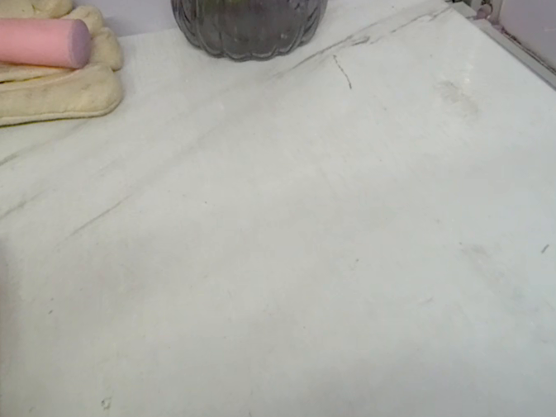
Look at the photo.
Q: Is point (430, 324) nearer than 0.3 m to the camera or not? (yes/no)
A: Yes.
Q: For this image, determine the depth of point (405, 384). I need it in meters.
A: 0.199 m.
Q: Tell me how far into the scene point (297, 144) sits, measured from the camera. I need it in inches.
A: 11.4 in.
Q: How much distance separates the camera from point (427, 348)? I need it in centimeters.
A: 20.8 cm.
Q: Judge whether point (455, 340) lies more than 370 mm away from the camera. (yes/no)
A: No.
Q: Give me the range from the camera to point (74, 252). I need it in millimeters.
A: 238 mm.
